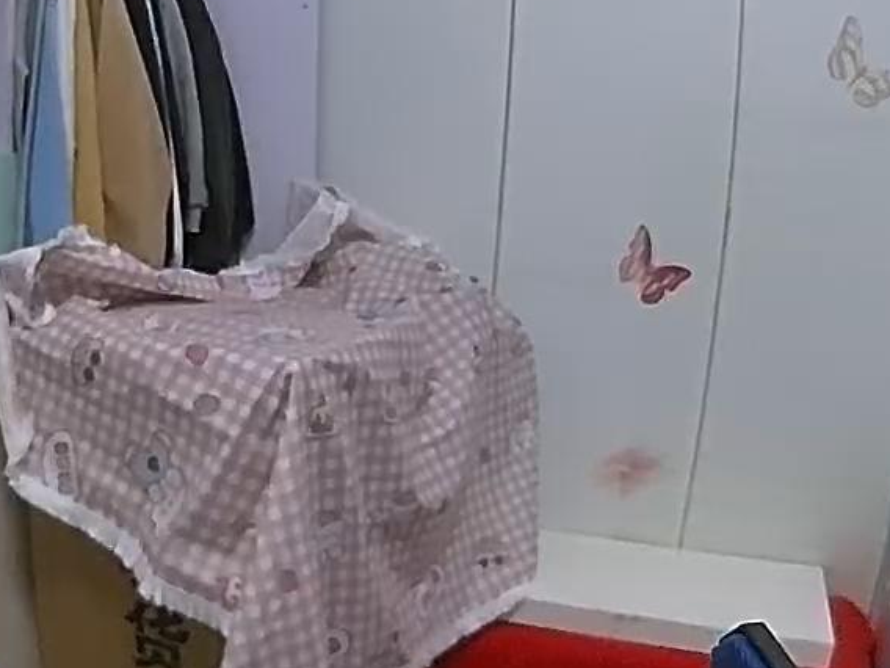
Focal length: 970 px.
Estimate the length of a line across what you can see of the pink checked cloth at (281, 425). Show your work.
True span: about 72.0 cm
Opposite edges: (151, 268), (458, 638)
Apparent span = sqrt((458 - 151)^2 + (638 - 268)^2) = 481 px
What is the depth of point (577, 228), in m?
1.649
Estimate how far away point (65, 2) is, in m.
1.317
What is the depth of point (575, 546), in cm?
170.6
